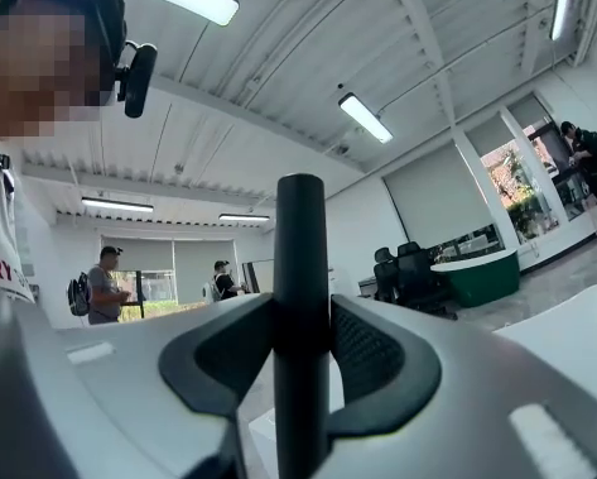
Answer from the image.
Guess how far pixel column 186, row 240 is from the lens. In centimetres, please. About 428.3 centimetres.
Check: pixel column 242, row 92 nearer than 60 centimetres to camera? No
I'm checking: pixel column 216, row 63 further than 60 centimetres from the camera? Yes
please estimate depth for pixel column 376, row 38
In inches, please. It's 41.5 inches away.
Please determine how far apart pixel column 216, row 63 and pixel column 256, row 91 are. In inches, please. Somewhere around 19.0 inches.
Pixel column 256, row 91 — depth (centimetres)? Somewhere near 149.3 centimetres.
